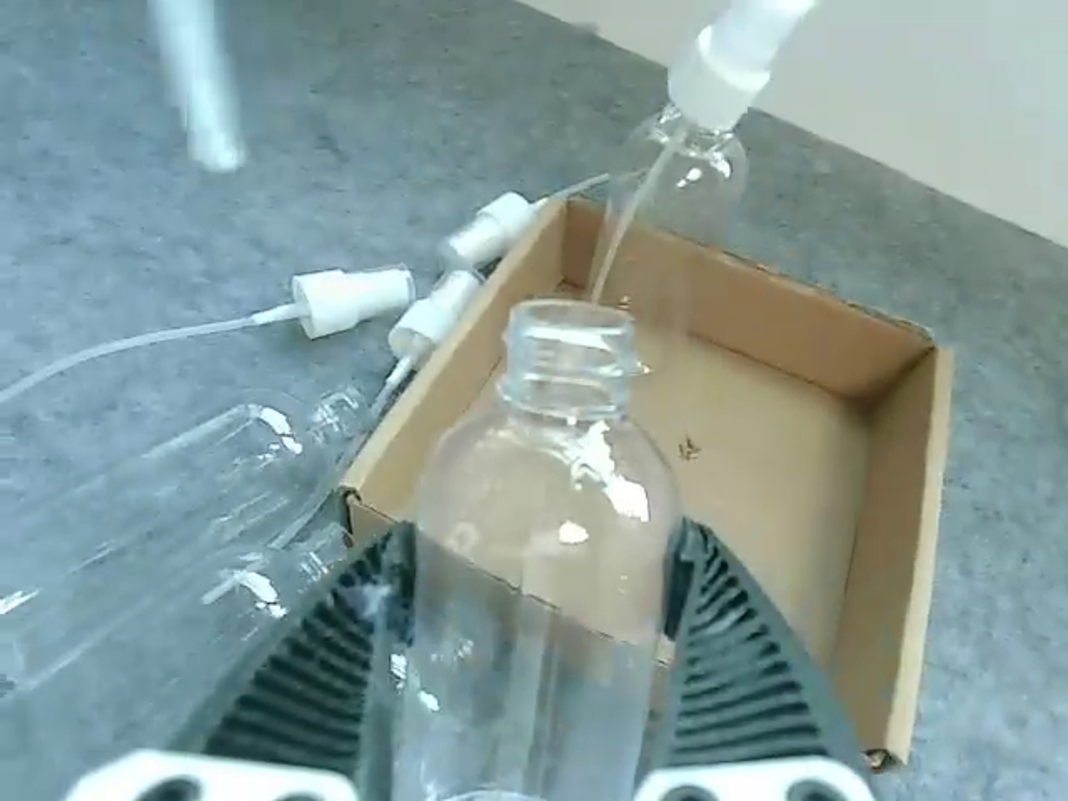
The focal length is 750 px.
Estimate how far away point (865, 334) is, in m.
0.277
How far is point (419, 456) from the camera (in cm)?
22.3
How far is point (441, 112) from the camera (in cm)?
37.8
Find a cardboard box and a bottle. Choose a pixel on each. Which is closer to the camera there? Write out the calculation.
Cardboard box: at (798, 426), depth ≈ 28.5 cm
Bottle: at (680, 171), depth ≈ 22.6 cm
Comparison: 22.6 < 28.5
Answer: bottle
